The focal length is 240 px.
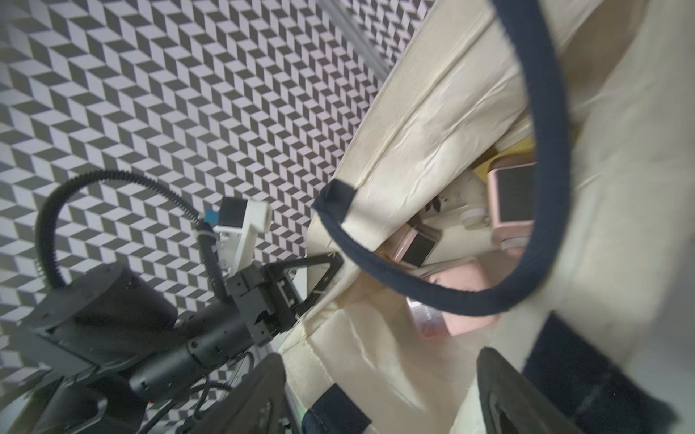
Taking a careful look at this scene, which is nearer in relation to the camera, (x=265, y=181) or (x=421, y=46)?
(x=421, y=46)

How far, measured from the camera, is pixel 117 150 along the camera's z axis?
0.448 meters

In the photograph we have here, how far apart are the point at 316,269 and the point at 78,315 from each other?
172 mm

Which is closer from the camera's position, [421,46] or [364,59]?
[421,46]

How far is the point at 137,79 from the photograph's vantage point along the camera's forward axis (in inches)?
17.38

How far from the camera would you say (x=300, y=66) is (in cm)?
58.9

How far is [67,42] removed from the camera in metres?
0.390

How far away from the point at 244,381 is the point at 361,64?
0.744 m

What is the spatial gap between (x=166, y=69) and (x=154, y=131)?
110 mm

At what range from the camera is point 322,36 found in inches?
23.63

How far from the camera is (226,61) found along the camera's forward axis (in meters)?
0.507

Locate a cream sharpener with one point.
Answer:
(464,219)

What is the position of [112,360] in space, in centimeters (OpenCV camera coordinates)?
(-17.0, 9.3, 17.2)

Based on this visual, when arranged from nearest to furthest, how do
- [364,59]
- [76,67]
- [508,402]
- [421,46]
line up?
[508,402]
[421,46]
[76,67]
[364,59]

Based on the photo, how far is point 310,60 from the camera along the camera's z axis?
599mm

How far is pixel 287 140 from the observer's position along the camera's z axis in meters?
0.610

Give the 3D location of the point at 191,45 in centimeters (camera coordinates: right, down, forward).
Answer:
(-31.0, -31.5, 47.1)

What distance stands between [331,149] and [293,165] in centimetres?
11.9
